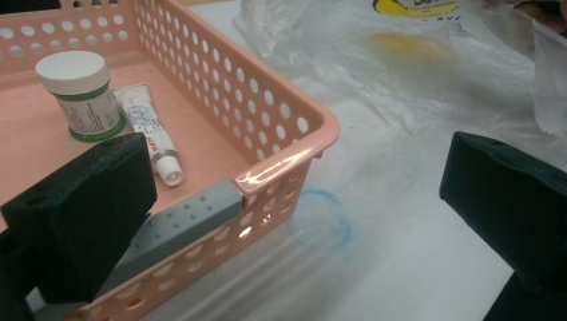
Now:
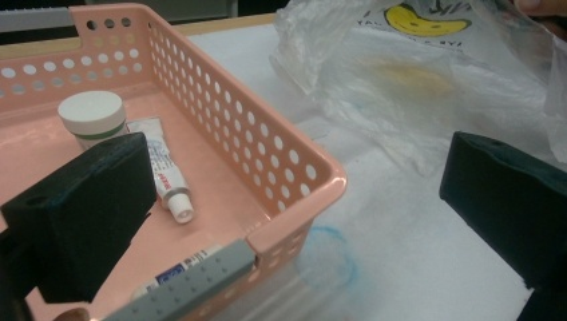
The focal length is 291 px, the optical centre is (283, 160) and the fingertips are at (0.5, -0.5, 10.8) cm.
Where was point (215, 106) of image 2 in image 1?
[204, 68]
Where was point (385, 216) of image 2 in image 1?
[380, 179]
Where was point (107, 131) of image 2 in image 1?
[90, 91]
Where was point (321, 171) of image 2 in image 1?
[313, 122]
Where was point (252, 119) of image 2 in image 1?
[241, 76]
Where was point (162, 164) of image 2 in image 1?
[150, 128]
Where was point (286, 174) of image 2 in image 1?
[277, 131]
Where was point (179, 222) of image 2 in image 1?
[168, 185]
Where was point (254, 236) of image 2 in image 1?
[241, 177]
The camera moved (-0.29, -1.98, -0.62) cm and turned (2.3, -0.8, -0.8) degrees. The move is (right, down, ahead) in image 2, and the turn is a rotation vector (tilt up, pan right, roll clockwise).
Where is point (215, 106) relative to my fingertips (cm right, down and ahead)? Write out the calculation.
Match in image 1: (204, 68)
Lens distortion: small
Without the rotation = (204, 68) rotated by (-2.3, 0.8, 0.8) degrees = (210, 80)
Disparity in y = 80 − 106 = -26 px
Pixels from centre = 80 − 160 = -80 px
Depth = (focal length × move down − pixels from centre × move ahead) / disparity = (291 × (-1.98) − (-80) × (-0.62)) / (-26) = (-576.18 − 49.6) / (-26) = -625.78 / (-26) = 24.1 cm
Right of the camera = (x − centre x) × depth / focal length = (215 − 283) × 24.1 / 291 = -5.6 cm
Down from the camera = (y − centre y) × depth / focal length = (106 − 160) × 24.1 / 291 = -4.5 cm
Offset = (right, down, depth) − fingertips = (-5.6, -4.5, 24.1) − (0.5, -0.5, 10.8) = (-6.1, -4.0, 13.3) cm
Between the fingers? no
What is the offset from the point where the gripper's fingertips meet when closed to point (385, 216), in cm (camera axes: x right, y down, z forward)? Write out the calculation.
Match in image 1: (380, 179)
Lens distortion: small
Without the rotation = (380, 179) rotated by (-2.3, 0.8, 0.8) degrees = (385, 192)
Disparity in y = 192 − 216 = -24 px
Pixels from centre = 192 − 160 = 32 px
Depth = (focal length × move down − pixels from centre × move ahead) / disparity = (291 × (-1.98) − 32 × (-0.62)) / (-24) = (-576.18 − (-19.84)) / (-24) = -556.34 / (-24) = 23.2 cm
Right of the camera = (x − centre x) × depth / focal length = (385 − 283) × 23.2 / 291 = 8.1 cm
Down from the camera = (y − centre y) × depth / focal length = (216 − 160) × 23.2 / 291 = 4.5 cm
Offset = (right, down, depth) − fingertips = (8.1, 4.5, 23.2) − (0.5, -0.5, 10.8) = (7.6, 5.0, 12.4) cm
Between the fingers? no
